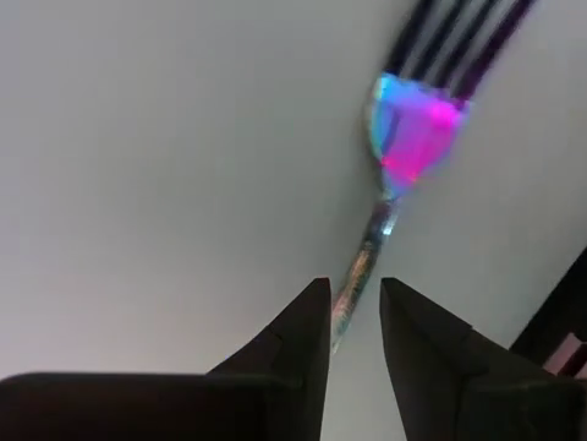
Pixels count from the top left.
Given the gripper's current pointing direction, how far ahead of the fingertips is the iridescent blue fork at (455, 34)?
0.007 m.
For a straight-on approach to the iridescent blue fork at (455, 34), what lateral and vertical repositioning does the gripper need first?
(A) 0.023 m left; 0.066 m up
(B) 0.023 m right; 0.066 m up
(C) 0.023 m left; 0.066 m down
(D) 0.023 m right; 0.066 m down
(B)
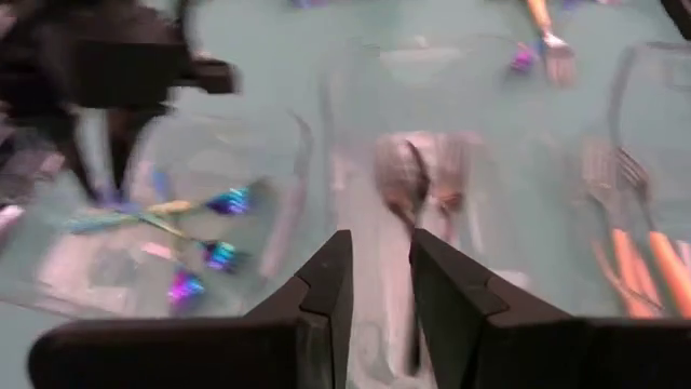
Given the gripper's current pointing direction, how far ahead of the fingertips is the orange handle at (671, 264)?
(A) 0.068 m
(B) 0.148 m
(B)
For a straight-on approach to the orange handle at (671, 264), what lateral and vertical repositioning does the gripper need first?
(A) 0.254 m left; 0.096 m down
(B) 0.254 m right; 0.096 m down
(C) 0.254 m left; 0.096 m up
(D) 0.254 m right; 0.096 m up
(B)
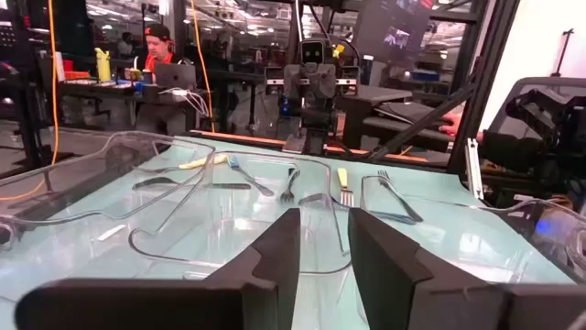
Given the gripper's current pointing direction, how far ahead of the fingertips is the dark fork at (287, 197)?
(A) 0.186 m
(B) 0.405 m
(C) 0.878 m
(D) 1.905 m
(B)
